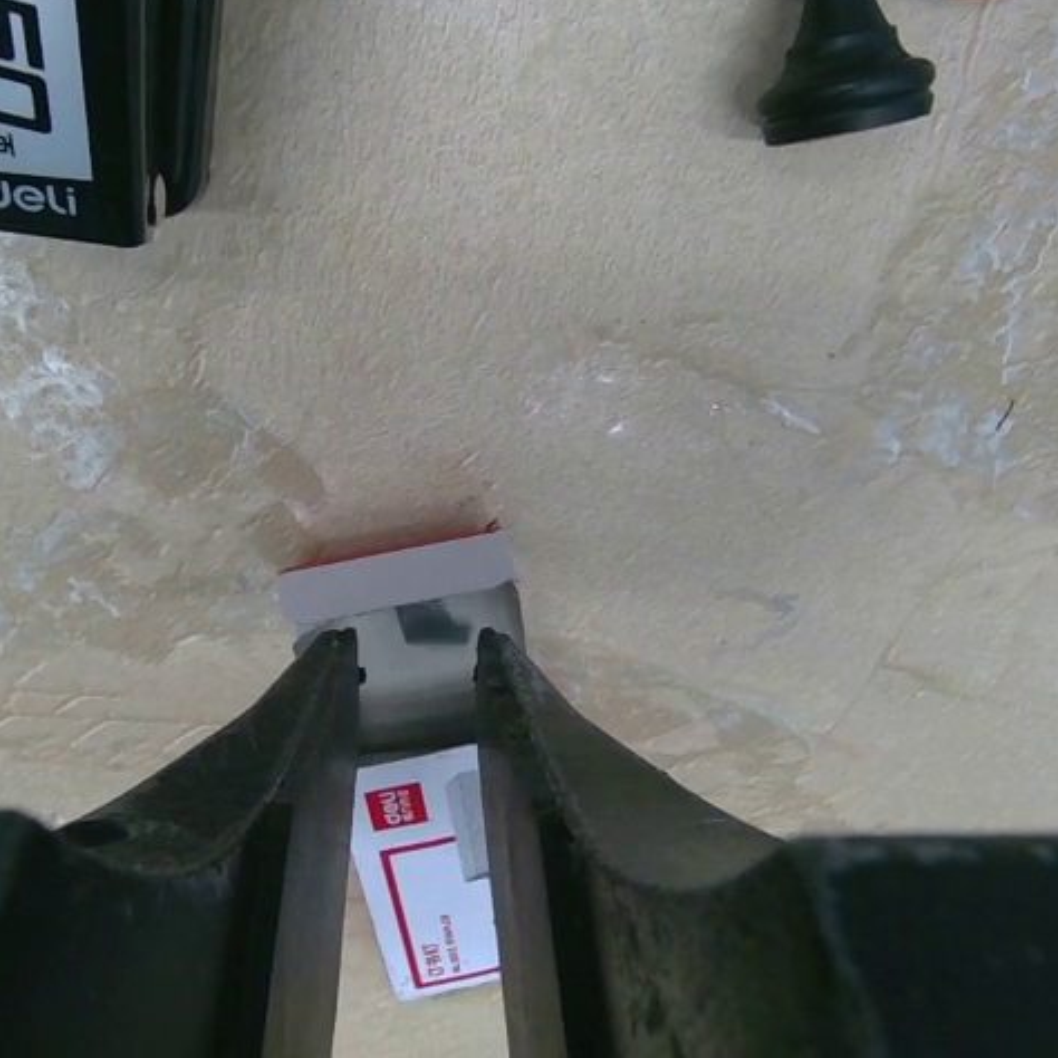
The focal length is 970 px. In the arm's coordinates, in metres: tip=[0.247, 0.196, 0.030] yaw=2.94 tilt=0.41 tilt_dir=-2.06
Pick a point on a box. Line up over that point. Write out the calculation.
Box: at (422, 867)
Going straight down, the gripper lands at: (402, 658)
Error right in the picture ≈ 0.004 m
Error up in the picture ≈ -0.045 m
Picture right, in the arm's axes = (cos(yaw), sin(yaw)) = (cos(2.94), sin(2.94)) = (-0.980, 0.200)
Picture up, in the arm's axes = (-sin(yaw), cos(yaw)) = (-0.200, -0.980)
Move = error right × picture right + error up × picture up = 0.004 × (-0.980, 0.200) + (-0.045) × (-0.200, -0.980) = (0.005, 0.045) m
New position = tip + move = (0.247, 0.196) + (0.005, 0.045) = (0.252, 0.241) m
Distance to move = √(0.005² + 0.045²) = 0.045 m
Lined up before the move (within 0.02 m)? 0.045 ≥ 0.02, so no
